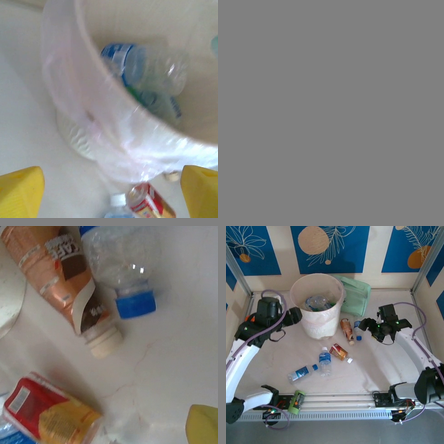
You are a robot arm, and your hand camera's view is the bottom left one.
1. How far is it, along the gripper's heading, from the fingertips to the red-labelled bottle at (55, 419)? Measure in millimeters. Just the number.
108
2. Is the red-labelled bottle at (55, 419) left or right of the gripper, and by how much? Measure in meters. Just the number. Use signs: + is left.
0.02
